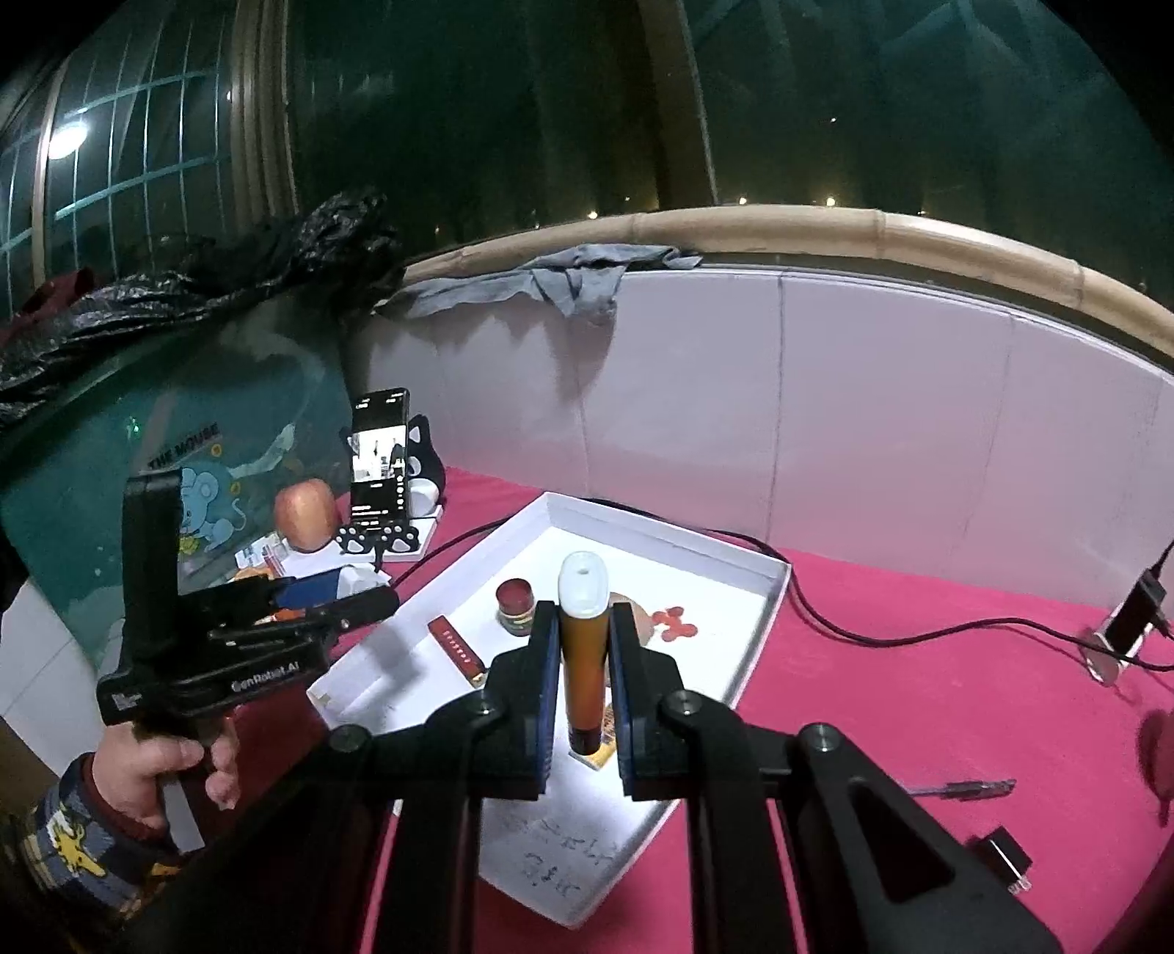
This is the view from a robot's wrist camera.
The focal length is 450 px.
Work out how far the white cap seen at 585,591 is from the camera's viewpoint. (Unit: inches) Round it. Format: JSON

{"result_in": 4}

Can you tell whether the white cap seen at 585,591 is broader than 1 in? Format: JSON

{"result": false}

